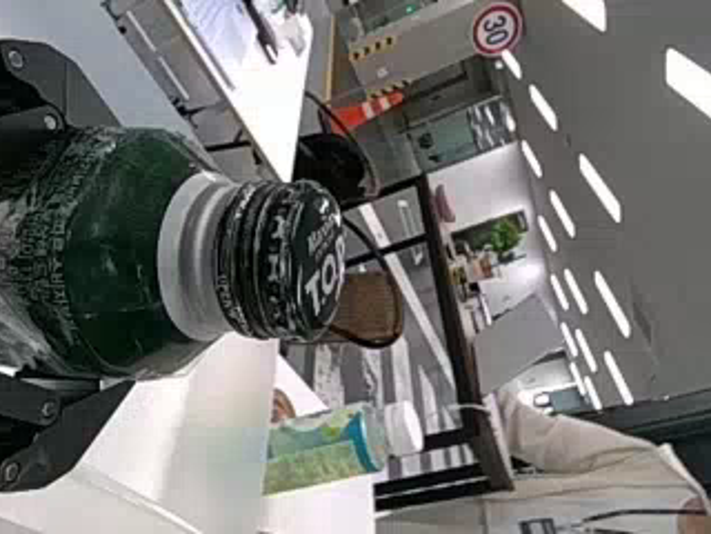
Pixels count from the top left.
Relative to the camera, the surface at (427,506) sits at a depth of 142.7cm.
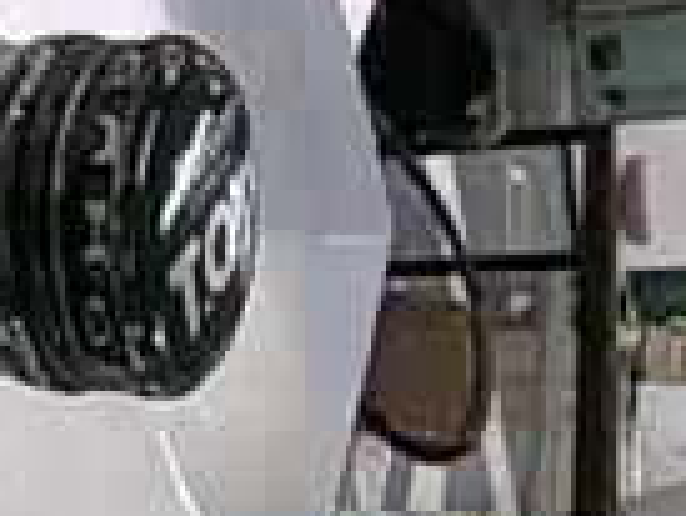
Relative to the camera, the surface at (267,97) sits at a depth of 52.2cm.
